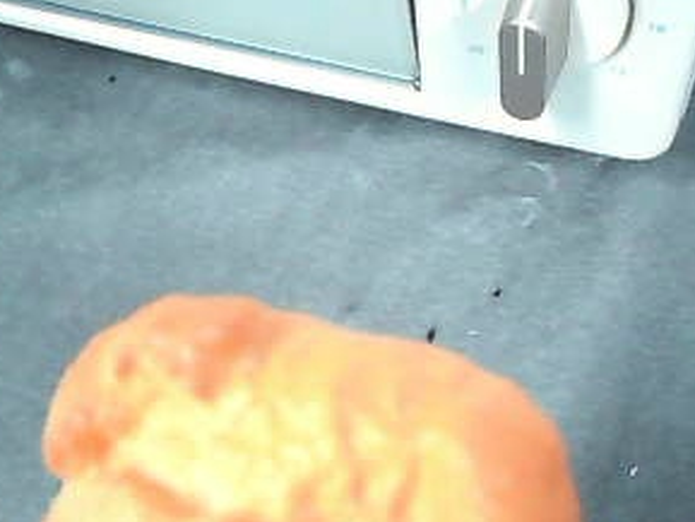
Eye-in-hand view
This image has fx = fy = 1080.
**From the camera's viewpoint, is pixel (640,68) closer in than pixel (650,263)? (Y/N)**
Y

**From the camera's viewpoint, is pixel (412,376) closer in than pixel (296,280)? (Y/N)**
Y

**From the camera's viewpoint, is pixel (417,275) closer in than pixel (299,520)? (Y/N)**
N

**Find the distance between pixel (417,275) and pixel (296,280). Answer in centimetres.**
3.4 centimeters

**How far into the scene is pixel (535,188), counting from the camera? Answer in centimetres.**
32.0 centimeters

